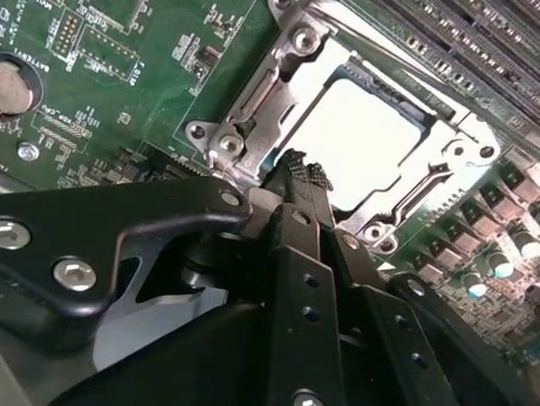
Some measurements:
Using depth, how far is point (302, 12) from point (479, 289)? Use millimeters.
139 millimeters.
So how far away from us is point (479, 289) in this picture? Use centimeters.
20.3 centimeters.
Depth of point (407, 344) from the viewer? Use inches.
3.4 inches.
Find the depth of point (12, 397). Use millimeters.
62 millimeters.
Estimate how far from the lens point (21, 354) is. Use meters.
0.065 meters.
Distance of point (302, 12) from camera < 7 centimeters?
No.
